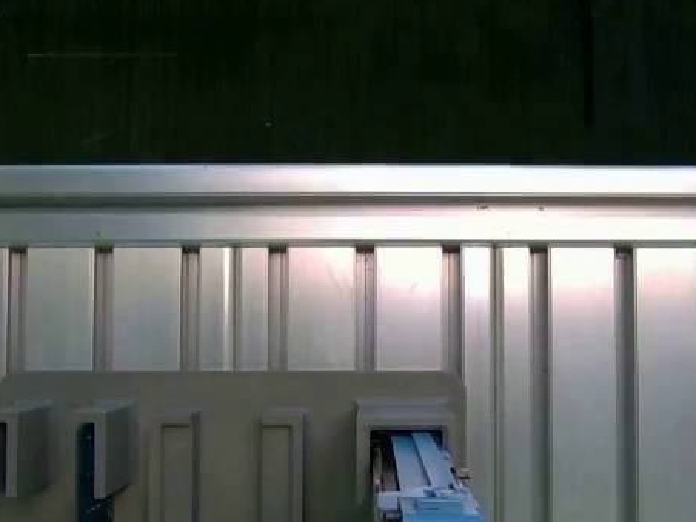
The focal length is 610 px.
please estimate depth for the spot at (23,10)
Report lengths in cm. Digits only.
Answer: 115.7
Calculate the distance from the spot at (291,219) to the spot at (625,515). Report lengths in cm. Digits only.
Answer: 20.3
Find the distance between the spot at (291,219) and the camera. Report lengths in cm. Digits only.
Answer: 28.2
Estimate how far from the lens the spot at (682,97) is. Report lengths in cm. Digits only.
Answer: 110.2
